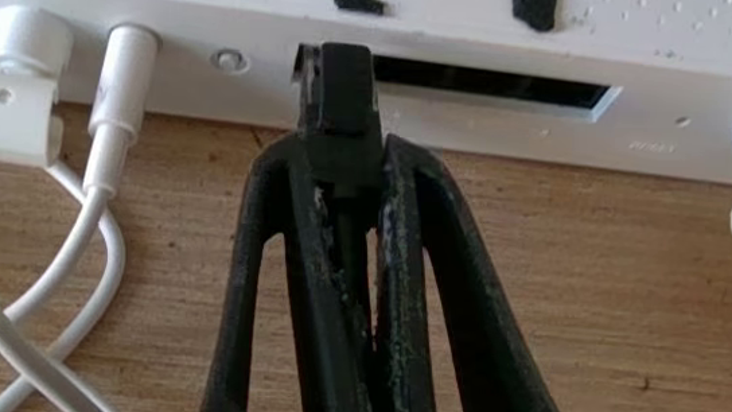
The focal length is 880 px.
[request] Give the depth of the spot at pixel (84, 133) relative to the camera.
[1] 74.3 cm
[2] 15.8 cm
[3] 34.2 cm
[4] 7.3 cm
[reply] 2
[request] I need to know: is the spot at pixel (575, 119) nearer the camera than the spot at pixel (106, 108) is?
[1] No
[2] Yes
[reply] 1
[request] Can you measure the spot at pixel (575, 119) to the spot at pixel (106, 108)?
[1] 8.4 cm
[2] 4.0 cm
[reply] 1
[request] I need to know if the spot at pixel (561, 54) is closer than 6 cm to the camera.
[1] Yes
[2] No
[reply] 2
